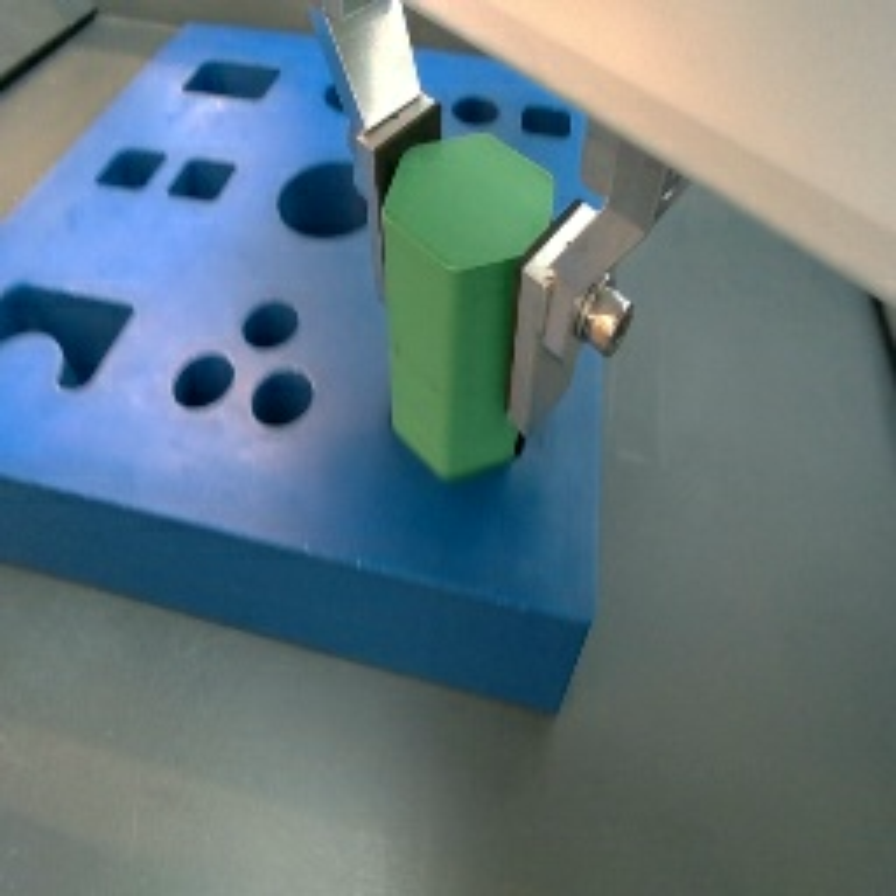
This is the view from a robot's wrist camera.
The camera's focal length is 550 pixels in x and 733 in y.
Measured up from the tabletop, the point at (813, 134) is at 14.7 centimeters.
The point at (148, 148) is 5.0 centimeters above the tabletop.
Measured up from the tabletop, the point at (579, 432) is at 4.9 centimeters.
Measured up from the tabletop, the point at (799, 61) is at 15.1 centimeters.
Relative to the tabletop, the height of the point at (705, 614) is 0.0 centimeters.
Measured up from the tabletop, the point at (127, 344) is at 5.0 centimeters.
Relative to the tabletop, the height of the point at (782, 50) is 15.1 centimeters.
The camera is 17.7 centimeters above the tabletop.
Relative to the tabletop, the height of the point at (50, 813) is 0.0 centimeters.
